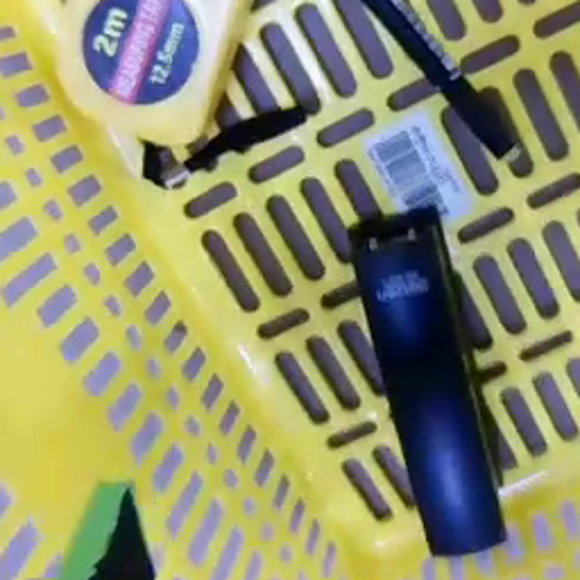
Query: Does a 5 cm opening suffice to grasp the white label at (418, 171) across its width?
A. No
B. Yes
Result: B. Yes
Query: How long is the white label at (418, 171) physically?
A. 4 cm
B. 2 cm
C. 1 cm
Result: A. 4 cm
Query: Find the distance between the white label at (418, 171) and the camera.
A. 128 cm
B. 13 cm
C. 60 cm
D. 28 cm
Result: D. 28 cm
